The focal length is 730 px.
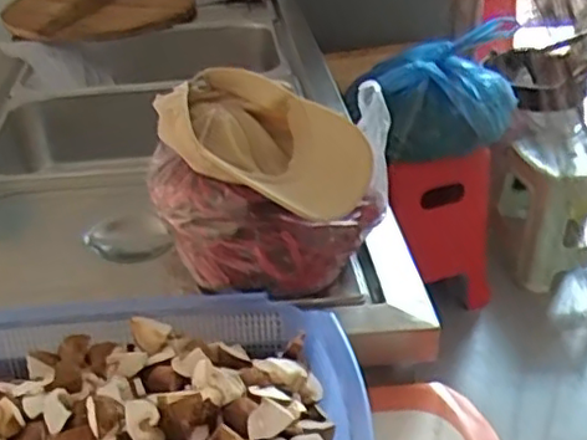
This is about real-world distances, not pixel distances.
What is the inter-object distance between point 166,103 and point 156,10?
2.507 ft

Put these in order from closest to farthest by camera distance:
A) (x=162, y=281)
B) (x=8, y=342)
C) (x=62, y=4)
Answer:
(x=8, y=342) < (x=162, y=281) < (x=62, y=4)

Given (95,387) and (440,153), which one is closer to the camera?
(95,387)

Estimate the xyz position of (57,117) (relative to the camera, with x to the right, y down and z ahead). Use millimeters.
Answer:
(-394, -172, 1194)

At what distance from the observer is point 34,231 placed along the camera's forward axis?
0.883 metres

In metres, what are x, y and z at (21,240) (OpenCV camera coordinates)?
(-0.331, 0.025, 0.867)

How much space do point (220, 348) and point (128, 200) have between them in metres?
0.341

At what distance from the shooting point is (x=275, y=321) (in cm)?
70.8

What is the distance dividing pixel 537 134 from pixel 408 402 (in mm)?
1479

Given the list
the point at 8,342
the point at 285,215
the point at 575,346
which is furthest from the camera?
the point at 575,346

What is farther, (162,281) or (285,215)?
(162,281)

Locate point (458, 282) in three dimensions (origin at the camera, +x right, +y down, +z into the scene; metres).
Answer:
(0.409, 0.157, 1.887)

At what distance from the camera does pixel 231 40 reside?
1526 millimetres

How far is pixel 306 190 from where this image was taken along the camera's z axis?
776 mm

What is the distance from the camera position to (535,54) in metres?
2.233

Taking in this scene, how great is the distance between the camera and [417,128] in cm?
158.8

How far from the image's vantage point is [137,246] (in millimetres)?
892

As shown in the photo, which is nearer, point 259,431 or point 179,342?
point 259,431

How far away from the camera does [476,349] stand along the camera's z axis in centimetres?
179.8

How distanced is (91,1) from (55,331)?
97.3 cm

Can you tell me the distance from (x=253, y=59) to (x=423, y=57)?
0.382 m

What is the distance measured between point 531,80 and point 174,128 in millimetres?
1636

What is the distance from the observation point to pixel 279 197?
2.505 ft
